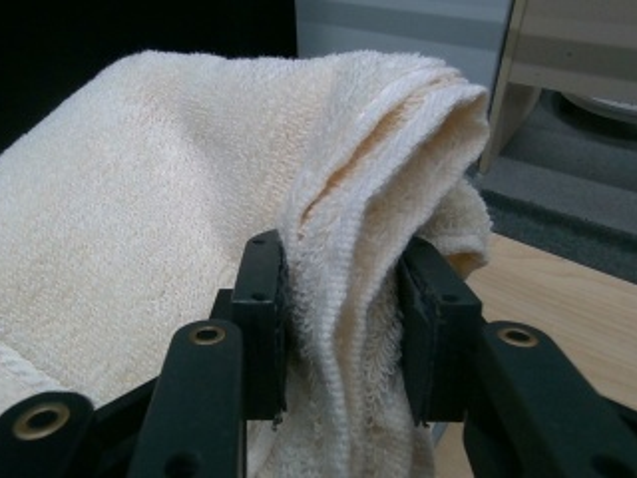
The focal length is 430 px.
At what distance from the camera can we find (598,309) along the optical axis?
36.5 cm

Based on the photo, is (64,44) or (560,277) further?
(64,44)

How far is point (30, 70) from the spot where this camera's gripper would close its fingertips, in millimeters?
1055

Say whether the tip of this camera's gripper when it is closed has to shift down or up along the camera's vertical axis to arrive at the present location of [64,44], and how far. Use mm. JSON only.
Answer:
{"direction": "up", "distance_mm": 432}

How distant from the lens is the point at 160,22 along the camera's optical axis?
1.045 meters

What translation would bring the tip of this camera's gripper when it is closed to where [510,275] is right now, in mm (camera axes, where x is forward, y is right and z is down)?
(284, 169, 27)

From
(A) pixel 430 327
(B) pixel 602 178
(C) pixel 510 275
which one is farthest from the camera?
(B) pixel 602 178

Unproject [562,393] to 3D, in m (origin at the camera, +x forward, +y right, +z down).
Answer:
(0.057, 0.031, 0.020)

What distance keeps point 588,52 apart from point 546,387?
4.347 ft

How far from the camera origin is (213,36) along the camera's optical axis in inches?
46.06

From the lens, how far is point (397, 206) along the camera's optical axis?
0.082m

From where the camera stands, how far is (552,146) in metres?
1.542

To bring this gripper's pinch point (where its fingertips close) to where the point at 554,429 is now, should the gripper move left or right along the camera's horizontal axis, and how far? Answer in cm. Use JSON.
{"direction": "right", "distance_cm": 2.4}

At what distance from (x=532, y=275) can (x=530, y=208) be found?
3.447ft

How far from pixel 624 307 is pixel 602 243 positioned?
3.294ft

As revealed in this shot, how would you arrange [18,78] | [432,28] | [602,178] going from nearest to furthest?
[18,78] → [432,28] → [602,178]

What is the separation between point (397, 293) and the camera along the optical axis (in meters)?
0.085

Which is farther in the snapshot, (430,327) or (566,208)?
(566,208)

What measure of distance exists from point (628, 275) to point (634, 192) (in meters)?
0.345

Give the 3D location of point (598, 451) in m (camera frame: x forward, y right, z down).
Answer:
(0.048, 0.030, 0.023)

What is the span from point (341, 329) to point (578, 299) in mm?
367

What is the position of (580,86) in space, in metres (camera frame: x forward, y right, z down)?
(1.165, 0.687, -0.401)

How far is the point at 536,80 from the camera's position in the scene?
1.212 m

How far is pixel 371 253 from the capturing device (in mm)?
80

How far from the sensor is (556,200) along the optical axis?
1.338 metres

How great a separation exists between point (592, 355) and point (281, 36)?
127.0cm

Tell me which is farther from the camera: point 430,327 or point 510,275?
point 510,275
